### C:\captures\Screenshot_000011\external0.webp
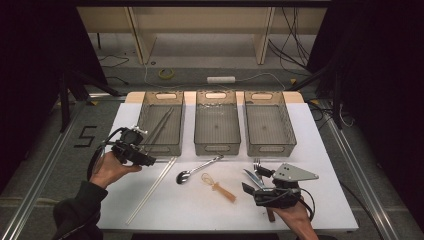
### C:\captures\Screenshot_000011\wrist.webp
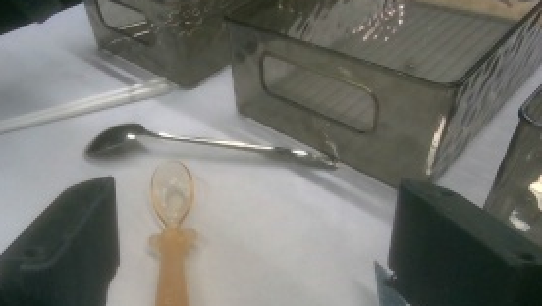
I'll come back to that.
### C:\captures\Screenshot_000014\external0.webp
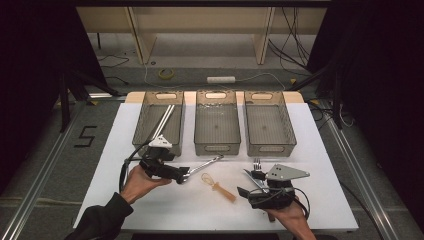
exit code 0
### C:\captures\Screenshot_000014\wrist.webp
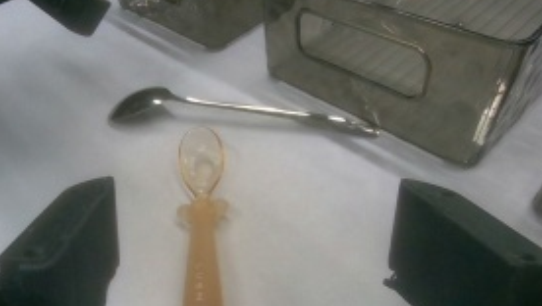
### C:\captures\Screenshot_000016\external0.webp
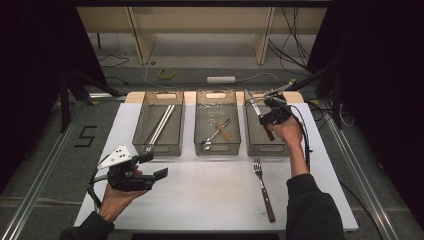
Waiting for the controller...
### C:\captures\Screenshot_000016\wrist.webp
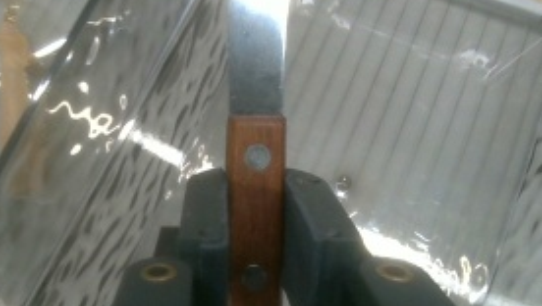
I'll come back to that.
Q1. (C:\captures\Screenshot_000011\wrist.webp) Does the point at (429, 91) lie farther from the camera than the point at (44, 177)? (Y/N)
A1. N.

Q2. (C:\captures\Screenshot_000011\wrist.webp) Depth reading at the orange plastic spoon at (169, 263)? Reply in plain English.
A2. Depth: 21.8 centimeters.

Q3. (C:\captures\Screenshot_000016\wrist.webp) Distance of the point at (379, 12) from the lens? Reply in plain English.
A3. 23.7 centimeters from the camera.

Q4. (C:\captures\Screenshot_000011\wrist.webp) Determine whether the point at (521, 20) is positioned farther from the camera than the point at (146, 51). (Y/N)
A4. N.

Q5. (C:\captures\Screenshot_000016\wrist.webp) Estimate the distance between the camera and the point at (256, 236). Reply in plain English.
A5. Maybe 8.5 centimeters.

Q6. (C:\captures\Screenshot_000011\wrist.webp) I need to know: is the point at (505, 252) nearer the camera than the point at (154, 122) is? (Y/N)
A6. Y.

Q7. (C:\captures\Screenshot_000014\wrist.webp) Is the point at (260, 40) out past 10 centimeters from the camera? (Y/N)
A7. Y.

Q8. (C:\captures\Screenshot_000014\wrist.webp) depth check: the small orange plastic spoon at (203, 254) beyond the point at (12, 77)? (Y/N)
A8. N.

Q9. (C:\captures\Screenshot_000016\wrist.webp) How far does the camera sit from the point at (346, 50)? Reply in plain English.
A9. Looks like 22.9 centimeters.

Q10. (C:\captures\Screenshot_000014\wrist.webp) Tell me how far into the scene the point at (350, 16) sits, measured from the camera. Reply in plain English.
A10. The point at (350, 16) sits about 23.3 centimeters away.

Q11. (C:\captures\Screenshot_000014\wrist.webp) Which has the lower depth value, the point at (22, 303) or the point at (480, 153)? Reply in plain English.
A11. Looks like the point at (22, 303).

